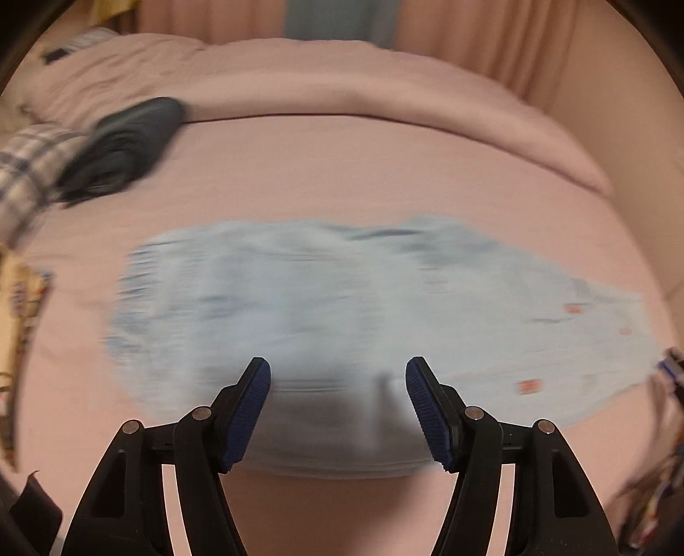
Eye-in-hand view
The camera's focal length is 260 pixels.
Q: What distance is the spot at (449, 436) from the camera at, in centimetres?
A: approx. 6.7 cm
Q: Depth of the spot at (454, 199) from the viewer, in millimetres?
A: approx. 267 mm
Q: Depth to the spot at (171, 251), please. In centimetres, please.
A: approx. 19.3 cm
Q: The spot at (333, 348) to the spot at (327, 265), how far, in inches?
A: approx. 2.5 in
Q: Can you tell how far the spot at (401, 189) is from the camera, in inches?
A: approx. 10.5 in
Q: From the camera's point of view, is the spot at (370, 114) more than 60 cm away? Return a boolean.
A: false
